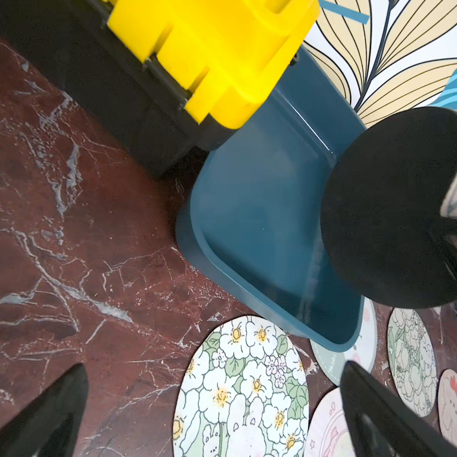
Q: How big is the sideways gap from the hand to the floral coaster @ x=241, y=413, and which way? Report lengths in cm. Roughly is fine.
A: Right by 3 cm.
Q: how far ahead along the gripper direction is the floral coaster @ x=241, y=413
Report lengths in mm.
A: Roughly 94 mm.
